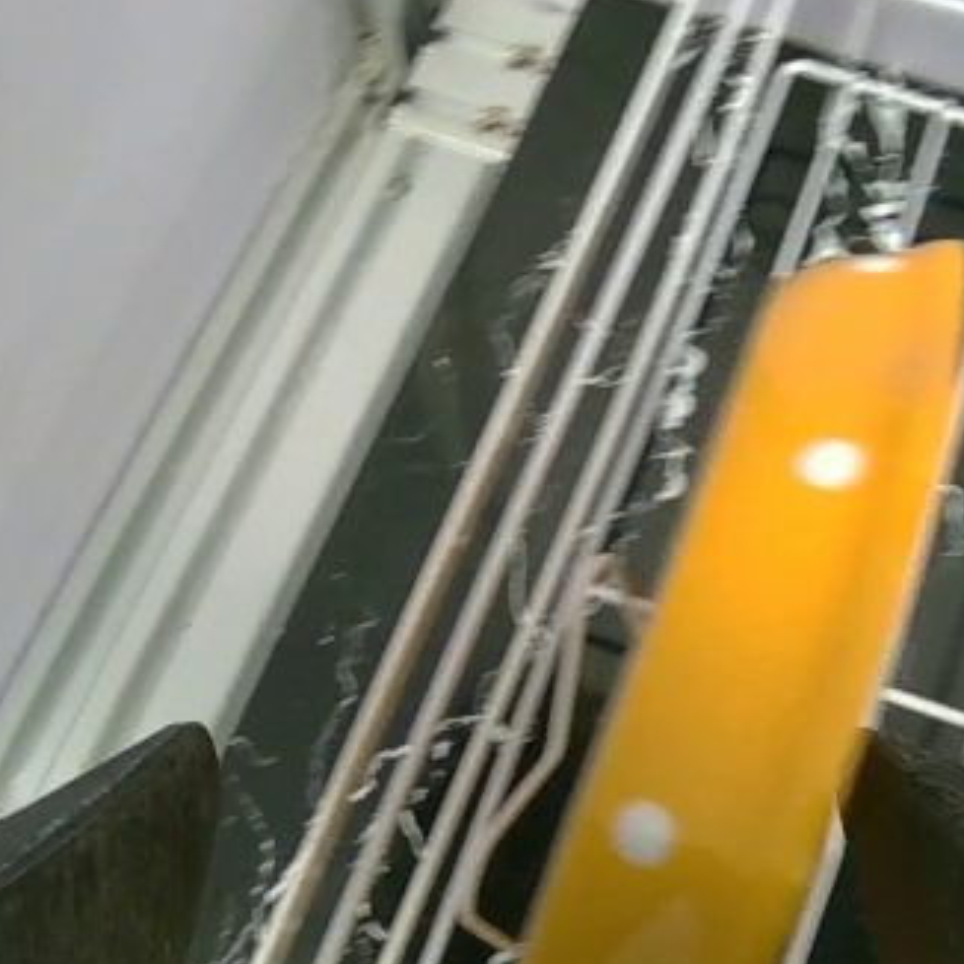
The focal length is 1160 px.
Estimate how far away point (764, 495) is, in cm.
13.1
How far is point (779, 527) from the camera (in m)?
0.129
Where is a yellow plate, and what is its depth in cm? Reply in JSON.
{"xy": [720, 764], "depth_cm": 12.1}
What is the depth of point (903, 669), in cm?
32.5
